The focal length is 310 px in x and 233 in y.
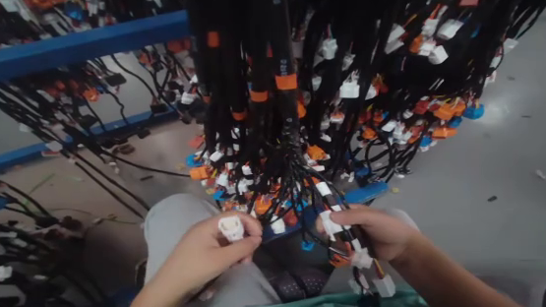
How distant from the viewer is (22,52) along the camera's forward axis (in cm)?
51.8

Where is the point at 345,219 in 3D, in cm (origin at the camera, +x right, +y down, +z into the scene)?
(7.1, 8.5, 29.5)

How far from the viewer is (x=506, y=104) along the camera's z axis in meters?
1.460

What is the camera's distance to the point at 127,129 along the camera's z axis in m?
1.001

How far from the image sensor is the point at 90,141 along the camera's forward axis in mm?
967

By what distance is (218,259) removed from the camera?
0.878ft

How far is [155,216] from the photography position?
0.524 meters

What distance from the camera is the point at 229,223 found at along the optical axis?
27.0cm

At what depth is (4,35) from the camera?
2.016 feet

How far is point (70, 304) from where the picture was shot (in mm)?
628
